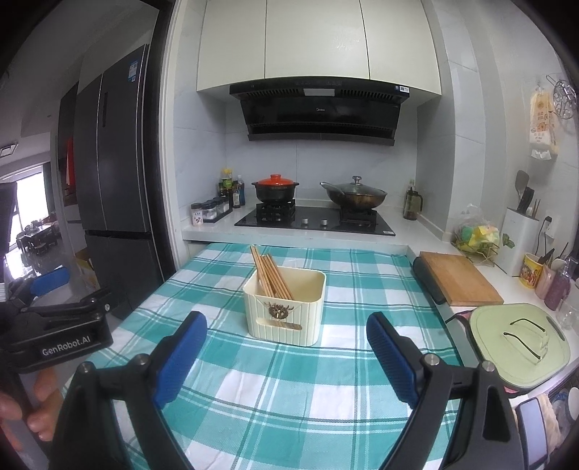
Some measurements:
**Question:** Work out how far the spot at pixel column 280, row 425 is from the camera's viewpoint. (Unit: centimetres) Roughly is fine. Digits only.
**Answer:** 28

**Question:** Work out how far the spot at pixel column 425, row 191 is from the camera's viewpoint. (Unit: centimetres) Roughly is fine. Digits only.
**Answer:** 106

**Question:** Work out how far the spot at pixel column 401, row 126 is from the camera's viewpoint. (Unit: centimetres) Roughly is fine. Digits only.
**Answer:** 110

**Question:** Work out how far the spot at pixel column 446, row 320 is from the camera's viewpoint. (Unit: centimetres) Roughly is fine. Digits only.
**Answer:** 45

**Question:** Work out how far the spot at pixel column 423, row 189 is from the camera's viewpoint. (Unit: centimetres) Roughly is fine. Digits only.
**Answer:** 108

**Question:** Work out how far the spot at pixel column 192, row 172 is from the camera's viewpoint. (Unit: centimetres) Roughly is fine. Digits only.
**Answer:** 103

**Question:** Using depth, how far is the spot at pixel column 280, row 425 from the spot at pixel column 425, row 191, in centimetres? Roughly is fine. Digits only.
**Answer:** 129

